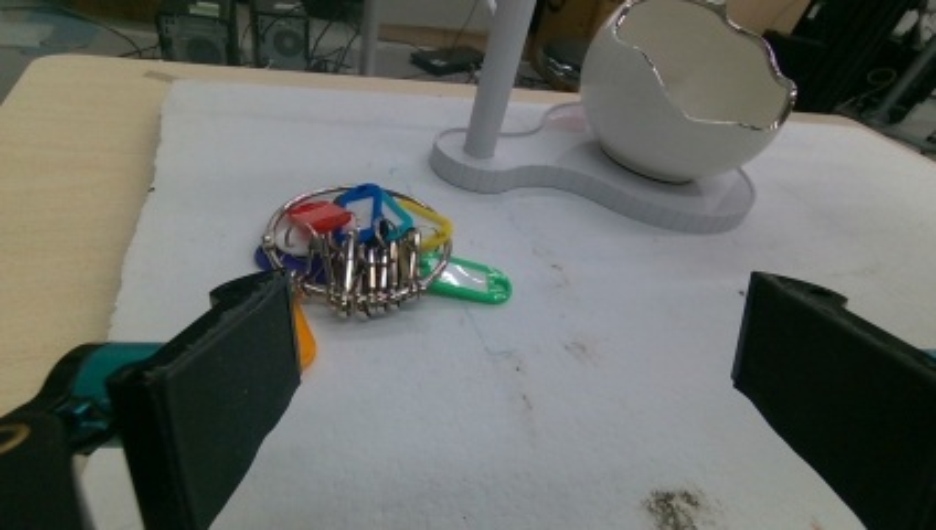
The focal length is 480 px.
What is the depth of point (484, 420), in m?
0.181
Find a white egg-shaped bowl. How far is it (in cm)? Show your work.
Position in the image: (687, 93)
Opposite edges: (614, 160), (738, 28)
Apparent span = √((738 − 614)² + (160 − 28)²) = 181 px
Real span ≈ 13.2 cm
Distance = focal length × real span / apparent span = 480 × 13.2 / 181 = 35.0 cm
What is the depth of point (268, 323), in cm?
8.0
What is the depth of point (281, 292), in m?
0.085
